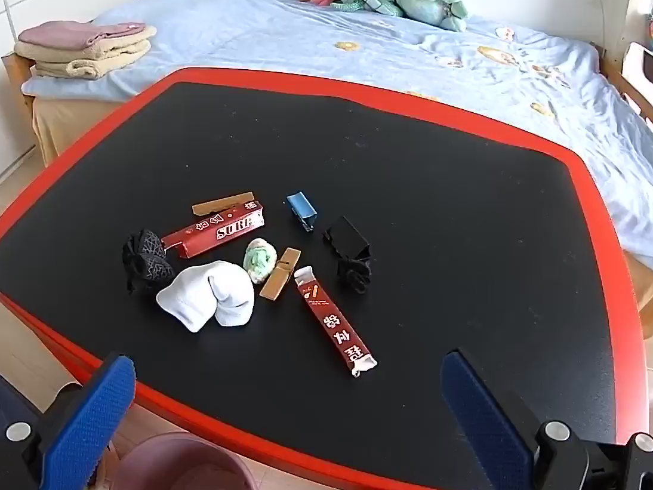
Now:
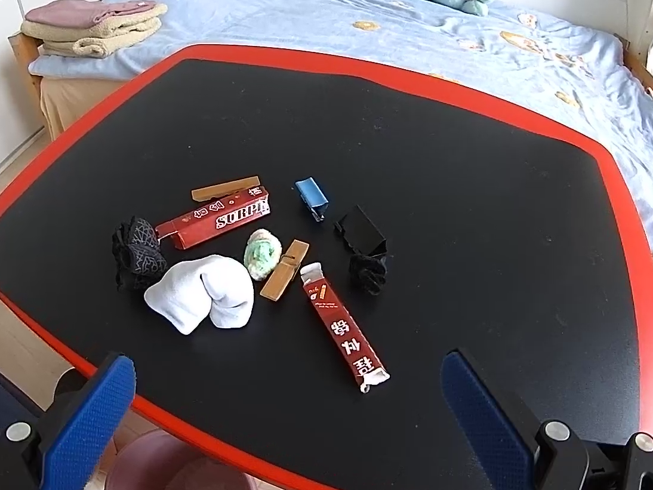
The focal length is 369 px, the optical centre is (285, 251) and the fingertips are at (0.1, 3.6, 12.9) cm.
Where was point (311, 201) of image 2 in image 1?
[301, 213]
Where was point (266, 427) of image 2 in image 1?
[268, 411]
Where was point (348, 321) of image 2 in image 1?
[338, 316]
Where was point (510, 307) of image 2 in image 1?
[487, 302]
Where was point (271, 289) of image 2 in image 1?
[269, 290]
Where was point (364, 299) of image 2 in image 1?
[352, 296]
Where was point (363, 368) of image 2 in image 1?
[353, 355]
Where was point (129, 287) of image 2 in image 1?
[140, 292]
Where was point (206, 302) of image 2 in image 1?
[212, 303]
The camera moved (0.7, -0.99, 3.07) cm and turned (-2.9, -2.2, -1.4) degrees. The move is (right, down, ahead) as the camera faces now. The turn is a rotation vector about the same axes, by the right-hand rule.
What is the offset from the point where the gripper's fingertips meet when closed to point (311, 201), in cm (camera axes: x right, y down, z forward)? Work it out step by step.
Same point in image 1: (301, 213)
Lens distortion: small
Corrected for the turn = (301, 213) rotated by (2.9, 2.2, 1.4) degrees = (317, 194)
Disparity in y = 194 − 201 = -7 px, too small to triangulate
Depth by eye ≈ 28.0 cm
Right of the camera = (x − centre x) × depth ÷ focal length = (311 − 285) × 28.0 ÷ 369 = 2.0 cm
Down from the camera = (y − centre y) × depth ÷ focal length = (201 − 251) × 28.0 ÷ 369 = -3.8 cm
Offset = (right, down, depth) − fingertips = (2.0, -3.8, 28.0) − (0.1, 3.6, 12.9) = (1.9, -7.4, 15.1) cm
Between the fingers? no
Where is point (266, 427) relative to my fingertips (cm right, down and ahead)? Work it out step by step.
Same point in image 1: (268, 411)
Lens distortion: too large to triangulate
Depth by eye ≈ 19.5 cm
Right of the camera ≈ -1.1 cm
Down from the camera ≈ 10.2 cm
Offset = (right, down, depth) − fingertips = (-1.1, 10.2, 19.5) − (0.1, 3.6, 12.9) = (-1.2, 6.6, 6.6) cm
Between the fingers? no
